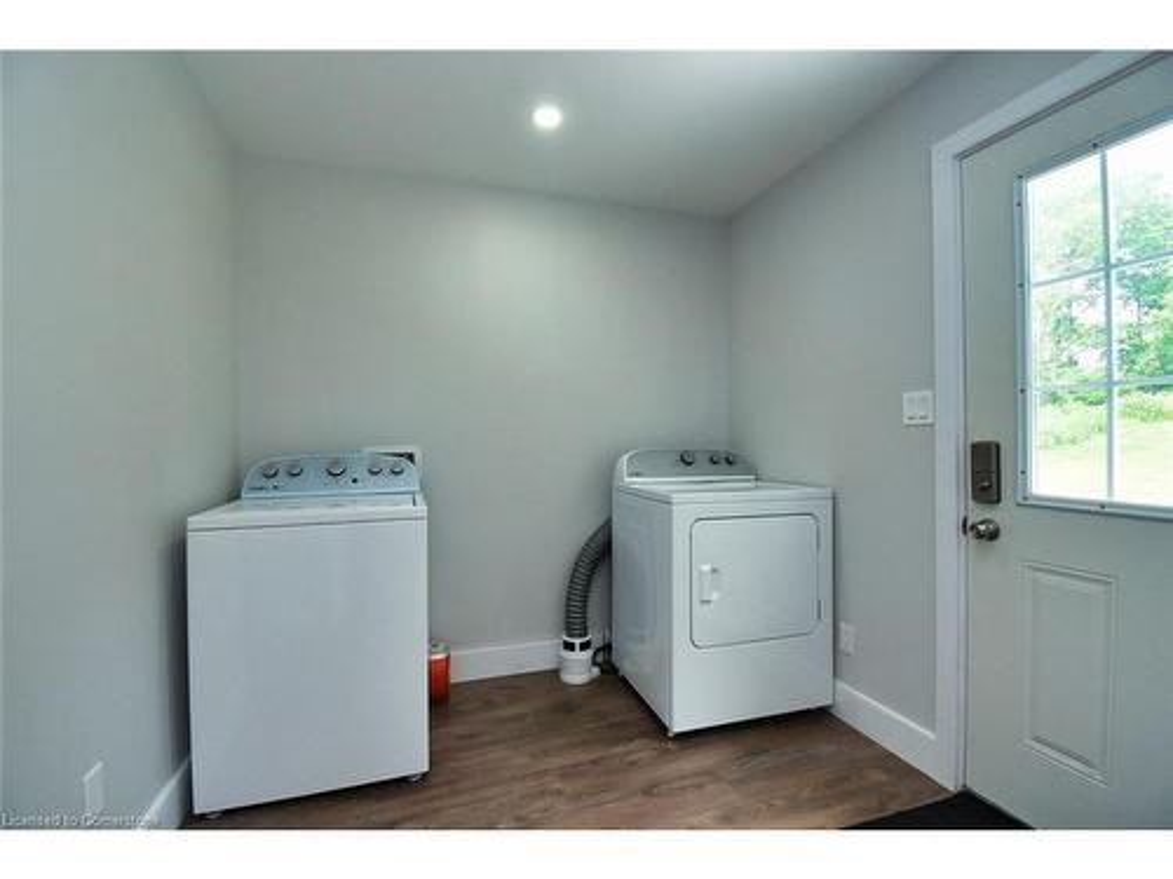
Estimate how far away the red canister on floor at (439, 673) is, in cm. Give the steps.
Edges: (439, 642), (439, 703)
Actual size ≈ 25.8 cm
Size in the image = 703 - 642 = 61 px
Focal length ≈ 500 px
Distance = focal length × actual size / size in the image = 500 × 25.8 / 61 = 211.5 cm
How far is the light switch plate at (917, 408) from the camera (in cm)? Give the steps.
Edges: (917, 390), (917, 426)
Actual size ≈ 12.1 cm
Size in the image = 426 - 390 = 36 px
Distance = focal length × actual size / size in the image = 500 × 12.1 / 36 = 168.1 cm
